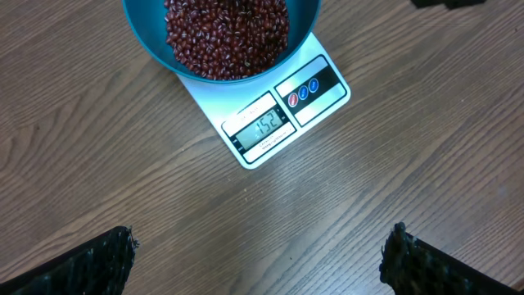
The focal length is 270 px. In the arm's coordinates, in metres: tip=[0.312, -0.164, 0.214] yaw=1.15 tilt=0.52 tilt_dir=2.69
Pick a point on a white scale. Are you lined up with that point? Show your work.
White scale: at (260, 111)
Spot straight below the gripper: (258, 188)
Offset right in the image ≈ 0.002 m
Offset up in the image ≈ 0.087 m
Image right, in the arm's axes = (cos(yaw), sin(yaw)) = (cos(1.15), sin(1.15)) = (0.408, 0.913)
Image up, in the arm's axes = (-sin(yaw), cos(yaw)) = (-0.913, 0.408)
Move = offset right * image right + offset up * image up = 0.002 * (0.408, 0.913) + 0.087 * (-0.913, 0.408) = (-0.079, 0.037) m
Target = tip + move = (0.312, -0.164) + (-0.079, 0.037) = (0.233, -0.127) m
Length of the move = sqrt((-0.079)^2 + 0.037^2) = 0.087 m
Lined up (within 0.02 m)? 0.087 >= 0.02, so no
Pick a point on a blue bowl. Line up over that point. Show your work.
Blue bowl: at (146, 11)
Spot straight below the gripper: (258, 188)
Offset right in the image ≈ -0.107 m
Offset up in the image ≈ 0.168 m
Image right, in the arm's axes = (cos(yaw), sin(yaw)) = (cos(1.15), sin(1.15)) = (0.408, 0.913)
Image up, in the arm's axes = (-sin(yaw), cos(yaw)) = (-0.913, 0.408)
Move = offset right * image right + offset up * image up = -0.107 * (0.408, 0.913) + 0.168 * (-0.913, 0.408) = (-0.197, -0.029) m
Target = tip + move = (0.312, -0.164) + (-0.197, -0.029) = (0.115, -0.193) m
Length of the move = sqrt((-0.197)^2 + (-0.029)^2) = 0.199 m
Lined up already (within 0.02 m)? 0.199 >= 0.02, so no
